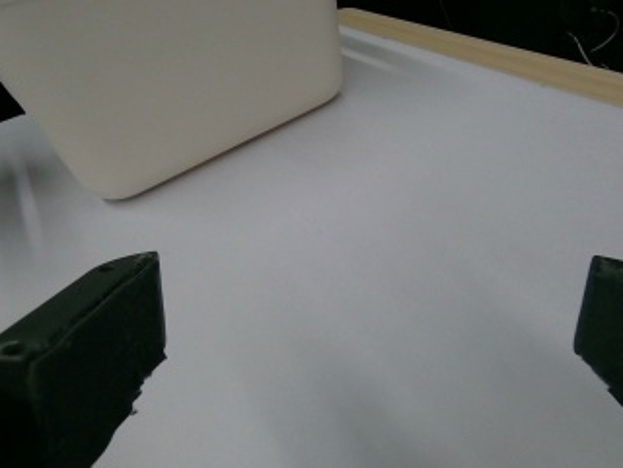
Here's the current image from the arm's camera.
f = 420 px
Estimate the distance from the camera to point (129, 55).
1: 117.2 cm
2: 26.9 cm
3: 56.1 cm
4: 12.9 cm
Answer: 2: 26.9 cm
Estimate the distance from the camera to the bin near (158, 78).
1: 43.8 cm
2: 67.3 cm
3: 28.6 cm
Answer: 3: 28.6 cm
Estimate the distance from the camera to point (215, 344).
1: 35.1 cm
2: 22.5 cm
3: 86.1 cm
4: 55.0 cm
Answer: 2: 22.5 cm
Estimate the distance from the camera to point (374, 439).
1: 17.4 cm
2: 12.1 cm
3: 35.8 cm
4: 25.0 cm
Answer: 1: 17.4 cm
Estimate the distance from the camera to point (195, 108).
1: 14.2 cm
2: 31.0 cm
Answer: 2: 31.0 cm
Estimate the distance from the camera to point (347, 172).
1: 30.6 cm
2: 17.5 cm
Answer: 1: 30.6 cm
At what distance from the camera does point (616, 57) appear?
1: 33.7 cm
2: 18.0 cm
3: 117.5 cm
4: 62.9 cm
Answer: 3: 117.5 cm
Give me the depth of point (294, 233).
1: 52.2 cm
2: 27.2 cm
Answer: 2: 27.2 cm
